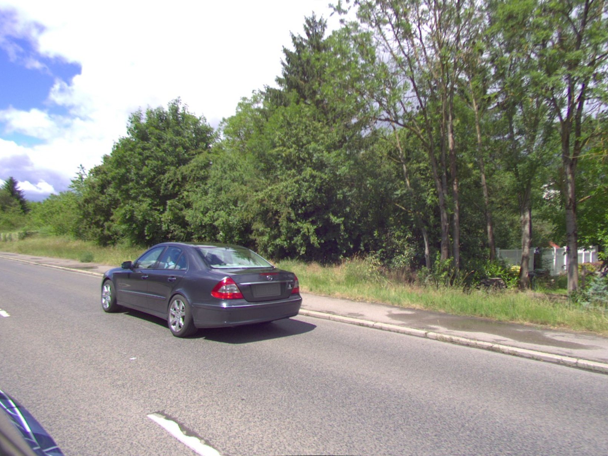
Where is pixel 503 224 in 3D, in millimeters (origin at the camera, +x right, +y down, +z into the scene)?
(9940, -193, 18478)

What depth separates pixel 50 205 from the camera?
64387 mm

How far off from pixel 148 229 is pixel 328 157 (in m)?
14.2

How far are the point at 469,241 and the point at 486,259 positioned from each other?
1312 mm

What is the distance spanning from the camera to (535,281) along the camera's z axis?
18520mm

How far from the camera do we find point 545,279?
1844 cm

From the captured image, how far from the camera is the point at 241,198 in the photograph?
64.5 feet

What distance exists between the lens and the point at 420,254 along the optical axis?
15.3 meters

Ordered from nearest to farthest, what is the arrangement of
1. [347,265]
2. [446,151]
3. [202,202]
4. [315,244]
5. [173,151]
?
[347,265] < [446,151] < [315,244] < [202,202] < [173,151]

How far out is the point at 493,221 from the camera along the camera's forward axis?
1906 centimetres

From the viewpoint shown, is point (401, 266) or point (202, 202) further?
point (202, 202)

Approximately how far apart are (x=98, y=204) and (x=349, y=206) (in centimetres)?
2241

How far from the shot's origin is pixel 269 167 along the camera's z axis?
19.6 m

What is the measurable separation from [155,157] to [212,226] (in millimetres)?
5728

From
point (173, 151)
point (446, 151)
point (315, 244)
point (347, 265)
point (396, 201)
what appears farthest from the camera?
point (173, 151)

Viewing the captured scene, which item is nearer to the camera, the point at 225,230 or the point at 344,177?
the point at 344,177

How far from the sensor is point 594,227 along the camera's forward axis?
701 inches

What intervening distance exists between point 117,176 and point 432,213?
2005cm

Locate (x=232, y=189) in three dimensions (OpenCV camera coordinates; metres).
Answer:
(-3.90, -2.08, 20.95)

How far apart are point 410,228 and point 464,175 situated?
3181mm

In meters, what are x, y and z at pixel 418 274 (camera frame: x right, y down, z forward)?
(4.34, 1.69, 14.16)

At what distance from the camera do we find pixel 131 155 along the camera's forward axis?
25.6 m

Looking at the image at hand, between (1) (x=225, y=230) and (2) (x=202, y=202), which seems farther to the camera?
(2) (x=202, y=202)
